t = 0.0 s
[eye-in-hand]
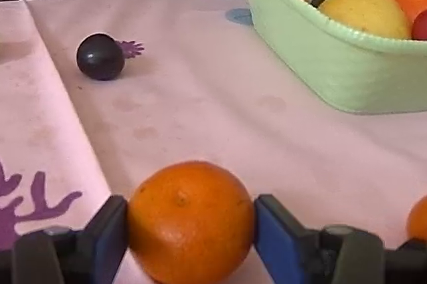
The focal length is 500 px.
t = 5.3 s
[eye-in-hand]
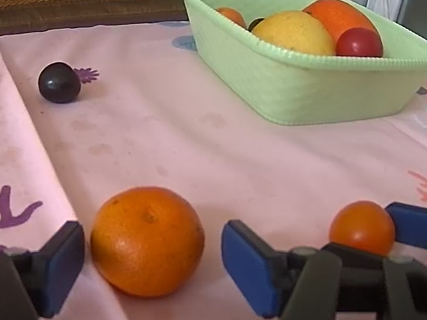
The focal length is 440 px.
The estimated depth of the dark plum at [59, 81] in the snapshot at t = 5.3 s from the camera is 0.250 metres.
